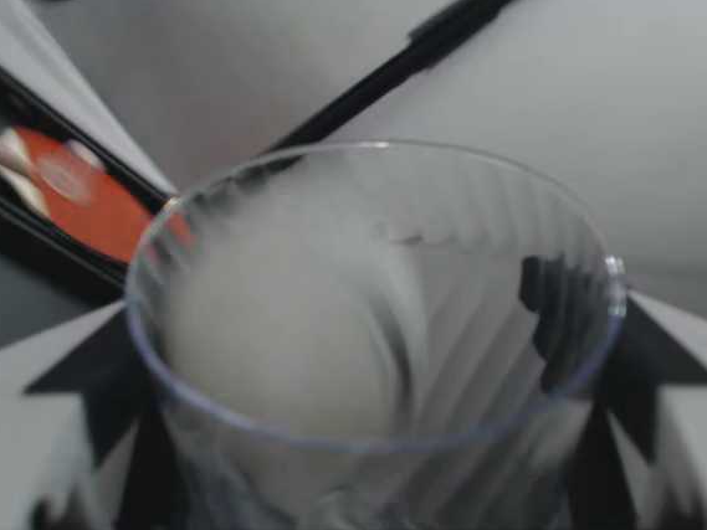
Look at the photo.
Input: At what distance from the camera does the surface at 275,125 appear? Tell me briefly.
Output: Seen from the camera, the surface at 275,125 lies at a depth of 87.4 centimetres.
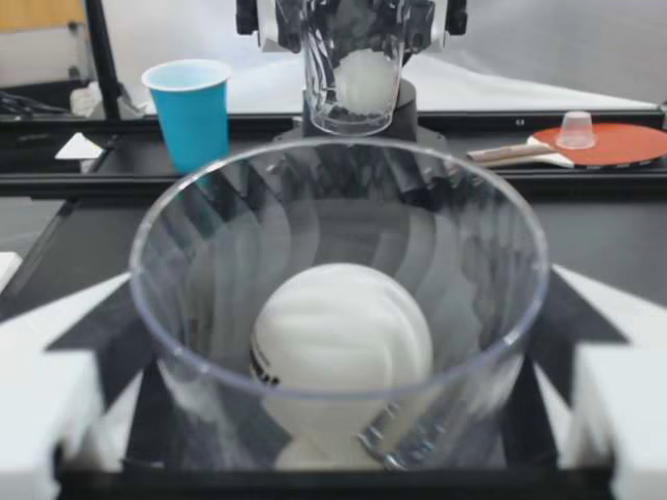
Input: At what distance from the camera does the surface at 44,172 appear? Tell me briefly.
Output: Seen from the camera, the surface at 44,172 lies at a depth of 76.2 centimetres.
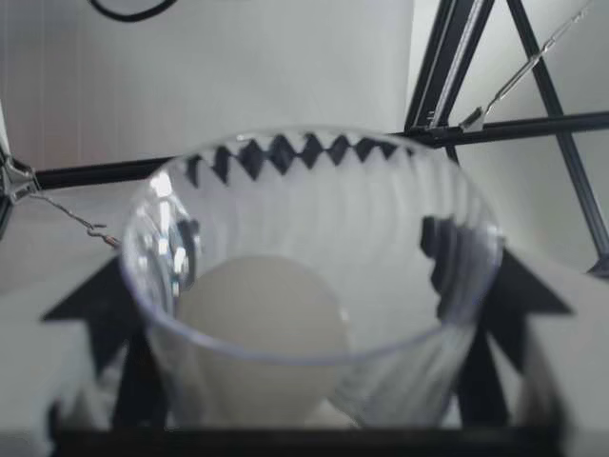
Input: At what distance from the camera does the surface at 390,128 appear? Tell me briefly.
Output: Seen from the camera, the surface at 390,128 lies at a depth of 87.9 centimetres.
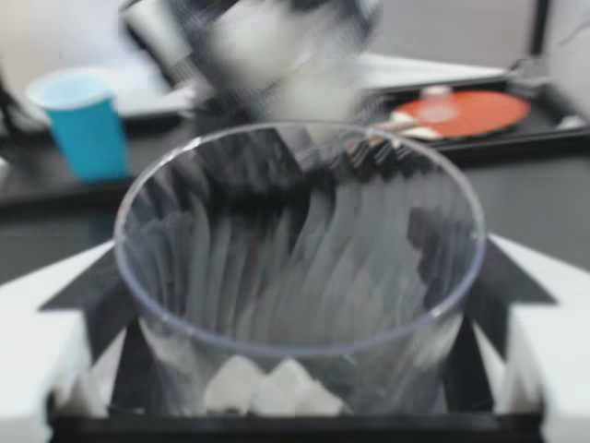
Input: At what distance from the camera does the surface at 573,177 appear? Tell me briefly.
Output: Seen from the camera, the surface at 573,177 lies at a depth of 66.4 centimetres.
